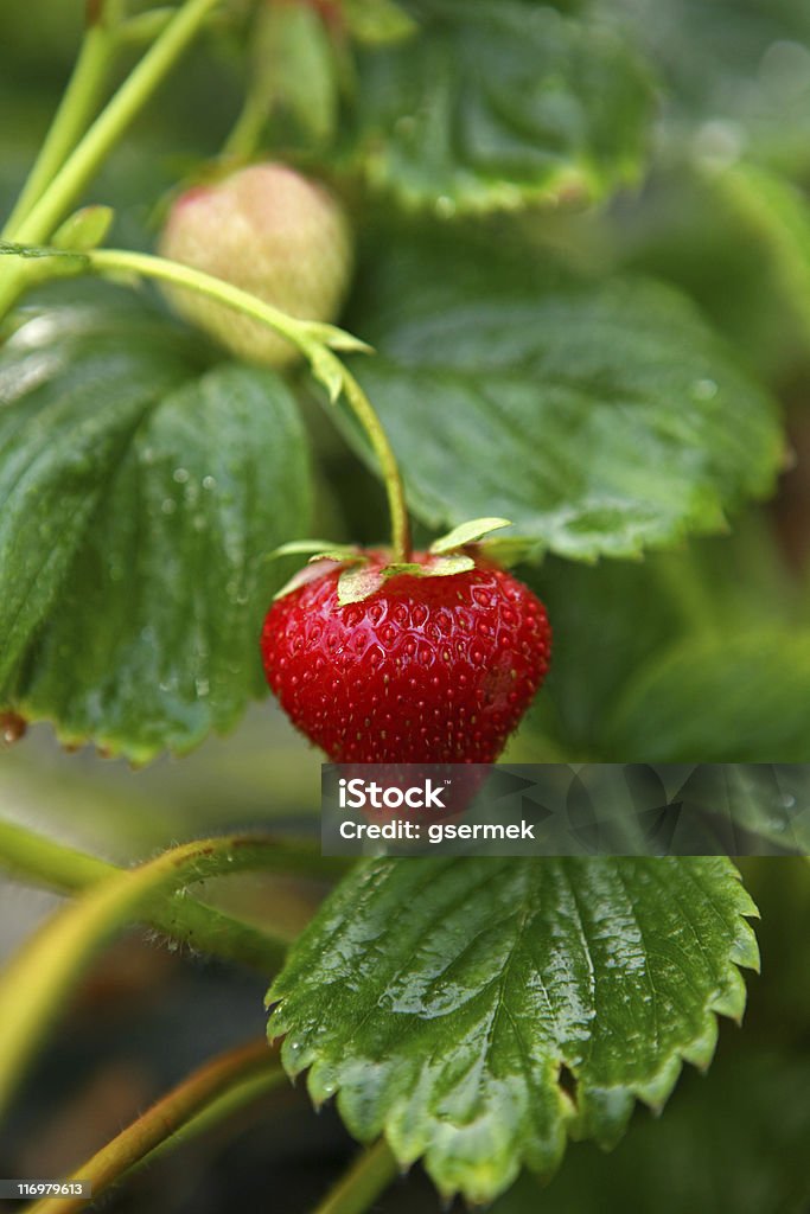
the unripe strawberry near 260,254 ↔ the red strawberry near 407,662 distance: 77mm
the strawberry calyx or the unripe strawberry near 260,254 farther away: The unripe strawberry
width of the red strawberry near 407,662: 31mm
